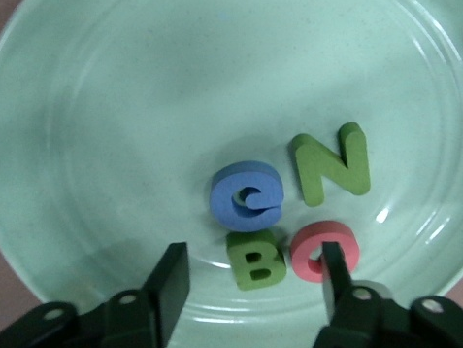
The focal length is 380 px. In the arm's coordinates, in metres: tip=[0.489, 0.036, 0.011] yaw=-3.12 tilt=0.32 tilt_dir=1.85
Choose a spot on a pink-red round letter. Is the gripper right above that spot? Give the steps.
Pink-red round letter: pixel (302, 256)
Going straight down, the gripper lands at: (253, 251)
Offset right in the picture: about 0.023 m
Offset up in the picture: about -0.006 m
Picture right, in the arm's axes = (cos(yaw), sin(yaw)) = (cos(-3.12), sin(-3.12)) = (-1.000, -0.022)
Picture up, in the arm's axes = (-sin(yaw), cos(yaw)) = (0.022, -1.000)
Move = offset right * picture right + offset up * picture up = 0.023 * (-1.000, -0.022) + (-0.006) * (0.022, -1.000) = (-0.023, 0.005) m
Target = tip + move = (0.489, 0.036) + (-0.023, 0.005) = (0.466, 0.041) m
Length of the move = sqrt((-0.023)^2 + 0.005^2) = 0.024 m
Lined up (within 0.02 m)? 0.024 >= 0.02, so no
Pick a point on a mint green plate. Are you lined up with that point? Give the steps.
Mint green plate: pixel (83, 15)
Going straight down, the gripper lands at: (253, 251)
Offset right in the picture: about -0.050 m
Offset up in the picture: about 0.105 m
Picture right, in the arm's axes = (cos(yaw), sin(yaw)) = (cos(-3.12), sin(-3.12)) = (-1.000, -0.022)
Picture up, in the arm's axes = (-sin(yaw), cos(yaw)) = (0.022, -1.000)
Move = offset right * picture right + offset up * picture up = -0.050 * (-1.000, -0.022) + 0.105 * (0.022, -1.000) = (0.052, -0.104) m
Target = tip + move = (0.489, 0.036) + (0.052, -0.104) = (0.541, -0.068) m
Length of the move = sqrt(0.052^2 + (-0.104)^2) = 0.116 m
Lined up (within 0.02 m)? 0.116 >= 0.02, so no
